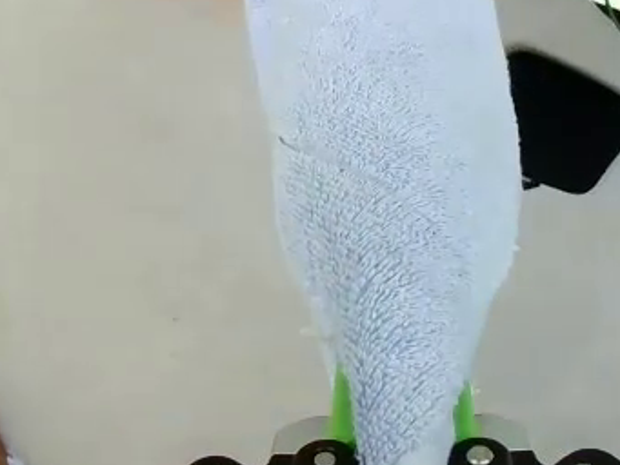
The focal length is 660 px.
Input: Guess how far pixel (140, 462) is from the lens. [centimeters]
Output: Roughly 241.2 cm from the viewpoint.
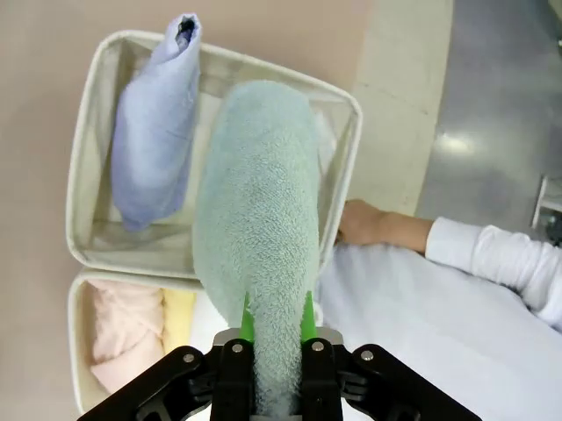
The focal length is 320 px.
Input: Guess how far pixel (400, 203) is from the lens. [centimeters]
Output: Roughly 163.9 cm from the viewpoint.
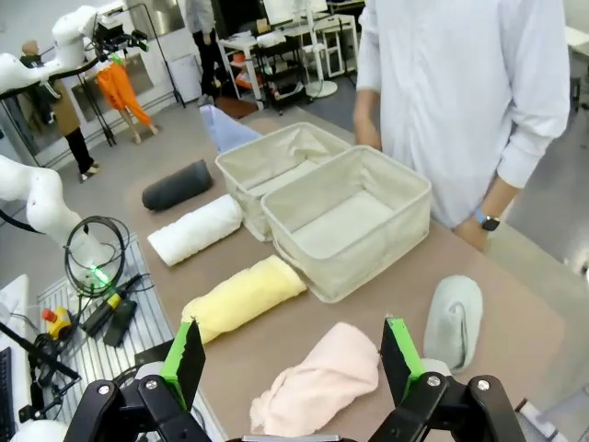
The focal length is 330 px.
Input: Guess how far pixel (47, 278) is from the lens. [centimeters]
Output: Roughly 217.5 cm from the viewpoint.
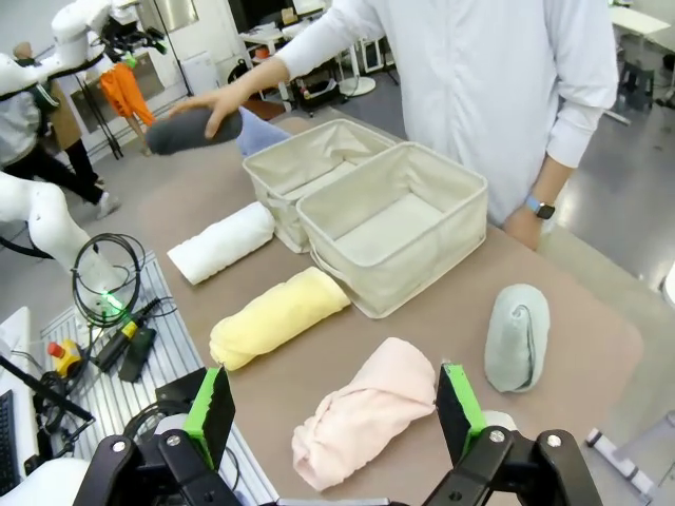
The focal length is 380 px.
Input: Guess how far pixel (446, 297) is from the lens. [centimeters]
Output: Roughly 63.2 cm from the viewpoint.
